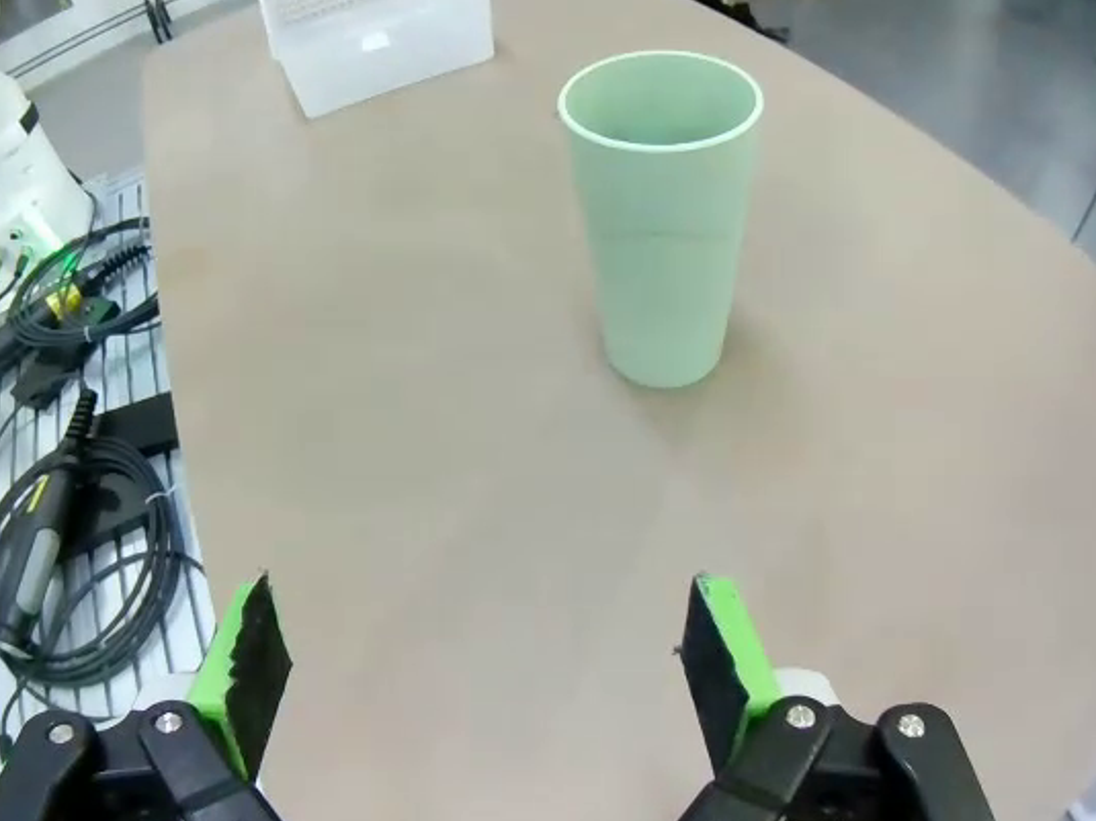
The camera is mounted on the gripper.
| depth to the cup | 0.30 m |
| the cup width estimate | 0.07 m |
